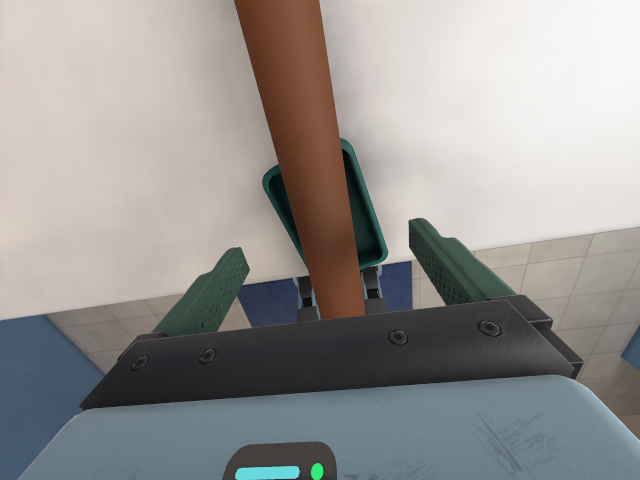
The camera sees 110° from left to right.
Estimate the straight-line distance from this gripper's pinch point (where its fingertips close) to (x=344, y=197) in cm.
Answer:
3.7

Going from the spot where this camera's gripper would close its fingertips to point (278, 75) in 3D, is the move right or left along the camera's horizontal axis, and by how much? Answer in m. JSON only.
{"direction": "left", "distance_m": 0.024}

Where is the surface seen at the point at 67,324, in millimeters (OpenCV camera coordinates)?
(-1853, 620, 1667)

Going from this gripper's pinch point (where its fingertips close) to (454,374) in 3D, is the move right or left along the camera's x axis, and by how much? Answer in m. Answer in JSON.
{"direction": "right", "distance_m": 0.025}

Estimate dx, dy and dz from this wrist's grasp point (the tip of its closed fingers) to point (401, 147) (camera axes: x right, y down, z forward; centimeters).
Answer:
(6.9, -8.5, 4.5)

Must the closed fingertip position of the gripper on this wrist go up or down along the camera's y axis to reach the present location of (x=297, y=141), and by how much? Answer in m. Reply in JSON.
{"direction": "up", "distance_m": 0.062}

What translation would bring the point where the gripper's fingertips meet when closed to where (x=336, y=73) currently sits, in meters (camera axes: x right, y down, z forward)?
(0.010, -0.133, 0.022)

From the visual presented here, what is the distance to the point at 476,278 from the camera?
3.33 inches

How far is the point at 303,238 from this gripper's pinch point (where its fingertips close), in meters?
0.02

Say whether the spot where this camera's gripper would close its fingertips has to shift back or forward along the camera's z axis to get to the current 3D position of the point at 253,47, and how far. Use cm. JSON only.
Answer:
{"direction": "back", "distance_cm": 3.5}

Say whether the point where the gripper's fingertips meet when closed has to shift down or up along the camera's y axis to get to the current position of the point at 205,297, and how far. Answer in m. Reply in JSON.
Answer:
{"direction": "down", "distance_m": 0.024}

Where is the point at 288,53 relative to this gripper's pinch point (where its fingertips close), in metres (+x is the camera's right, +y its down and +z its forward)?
(-0.018, -0.098, -0.039)

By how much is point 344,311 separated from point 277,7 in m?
0.19

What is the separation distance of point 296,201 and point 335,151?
4.0 cm

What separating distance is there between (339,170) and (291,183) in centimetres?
3.2

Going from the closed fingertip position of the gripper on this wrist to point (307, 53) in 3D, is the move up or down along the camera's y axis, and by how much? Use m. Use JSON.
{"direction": "up", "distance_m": 0.099}

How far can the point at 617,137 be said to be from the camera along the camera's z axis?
0.19 metres

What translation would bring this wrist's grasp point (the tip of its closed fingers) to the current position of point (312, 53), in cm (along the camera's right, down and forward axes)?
(-0.6, -10.0, -3.6)

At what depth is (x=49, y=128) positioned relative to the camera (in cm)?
20.0

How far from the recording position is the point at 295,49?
0.371 feet
